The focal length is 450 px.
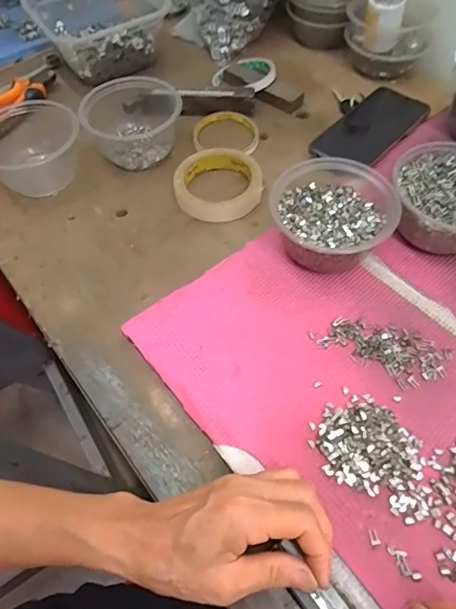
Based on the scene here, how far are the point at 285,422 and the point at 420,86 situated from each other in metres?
0.527

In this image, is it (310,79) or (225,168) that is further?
(310,79)

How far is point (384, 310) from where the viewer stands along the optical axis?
1.373 ft

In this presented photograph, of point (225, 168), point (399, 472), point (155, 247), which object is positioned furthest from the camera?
point (225, 168)

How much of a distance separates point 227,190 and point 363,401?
0.291 meters

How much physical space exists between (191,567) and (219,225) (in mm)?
338

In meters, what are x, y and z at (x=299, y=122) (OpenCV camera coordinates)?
(0.093, -0.237, 0.592)

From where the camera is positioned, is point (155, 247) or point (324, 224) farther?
point (155, 247)

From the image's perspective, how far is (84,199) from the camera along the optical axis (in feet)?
1.737

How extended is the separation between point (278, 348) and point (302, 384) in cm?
3.9

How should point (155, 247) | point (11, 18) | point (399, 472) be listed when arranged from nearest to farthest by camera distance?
1. point (399, 472)
2. point (155, 247)
3. point (11, 18)

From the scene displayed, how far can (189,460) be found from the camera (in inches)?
14.32

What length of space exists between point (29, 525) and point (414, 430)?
28.6cm

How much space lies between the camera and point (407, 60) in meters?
0.611

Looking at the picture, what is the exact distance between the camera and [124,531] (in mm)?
280

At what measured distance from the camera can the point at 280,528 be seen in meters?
0.270

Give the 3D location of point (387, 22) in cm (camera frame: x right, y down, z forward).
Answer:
(19.8, -35.1, 56.5)

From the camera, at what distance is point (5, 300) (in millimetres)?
1136

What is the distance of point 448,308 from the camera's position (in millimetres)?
420

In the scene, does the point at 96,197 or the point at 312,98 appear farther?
the point at 312,98

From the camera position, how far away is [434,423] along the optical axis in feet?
1.180

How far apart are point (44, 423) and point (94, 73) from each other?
2.684ft

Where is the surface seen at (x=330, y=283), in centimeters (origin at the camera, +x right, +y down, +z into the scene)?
(10.0, -2.1, 43.9)
